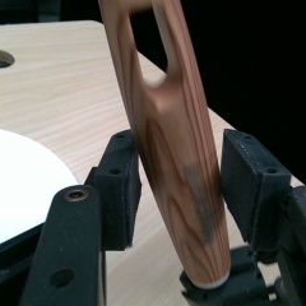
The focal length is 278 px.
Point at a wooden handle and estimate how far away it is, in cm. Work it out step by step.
Position in the image: (180, 172)
Edge pixels: (138, 148), (212, 129)
Size in the image = √((212 - 138)² + (148 - 129)²) = 76 px
Real size ≈ 2.6 cm
Depth = focal length × real size / size in the image = 278 × 2.6 / 76 = 9.5 cm
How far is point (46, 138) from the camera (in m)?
0.319
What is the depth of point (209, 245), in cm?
10.3
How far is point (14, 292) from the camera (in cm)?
6.5
